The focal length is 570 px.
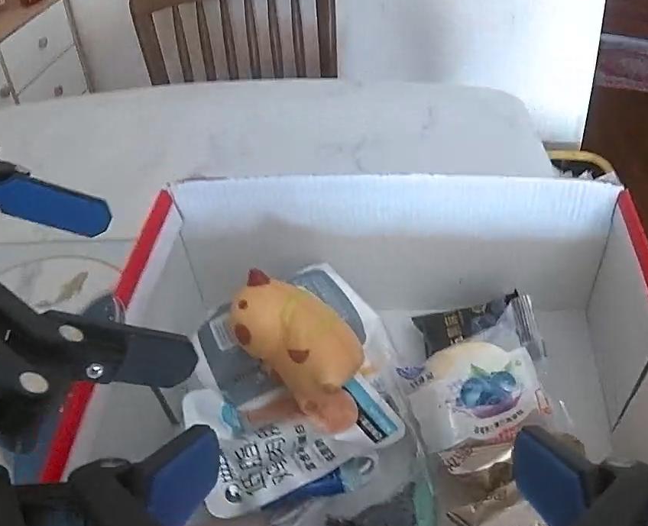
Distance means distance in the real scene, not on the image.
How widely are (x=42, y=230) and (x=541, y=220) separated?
45.0 centimetres

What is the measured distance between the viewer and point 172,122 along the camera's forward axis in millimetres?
634

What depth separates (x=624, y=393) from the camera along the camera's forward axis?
11.20 inches

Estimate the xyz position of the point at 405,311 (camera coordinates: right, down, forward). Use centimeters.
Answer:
(5.6, 3.3, 38.9)

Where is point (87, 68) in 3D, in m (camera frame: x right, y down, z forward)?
(-0.643, -0.531, 1.388)

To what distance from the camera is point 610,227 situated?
1.052ft

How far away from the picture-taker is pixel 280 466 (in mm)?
276

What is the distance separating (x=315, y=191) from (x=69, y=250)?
275 millimetres

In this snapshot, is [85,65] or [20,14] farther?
[85,65]

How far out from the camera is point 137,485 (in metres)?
0.094

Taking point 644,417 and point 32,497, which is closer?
point 32,497

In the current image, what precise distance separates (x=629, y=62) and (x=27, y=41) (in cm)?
251.3

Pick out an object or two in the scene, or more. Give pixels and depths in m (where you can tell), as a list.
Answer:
- white marble table [304,132]: 0.582 m
- gold foil packet [497,502]: 0.241 m
- black snack packet [470,327]
- yellow spotted toy animal [298,341]: 0.282 m
- red-edged white cardboard box [397,215]: 0.341 m
- blueberry bun packet [480,391]: 0.272 m

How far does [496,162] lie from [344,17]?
870 mm

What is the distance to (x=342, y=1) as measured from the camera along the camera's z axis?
121.1cm

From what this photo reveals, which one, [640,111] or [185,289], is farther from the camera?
[640,111]

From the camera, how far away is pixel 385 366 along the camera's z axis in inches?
12.79

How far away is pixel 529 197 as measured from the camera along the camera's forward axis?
31.9cm
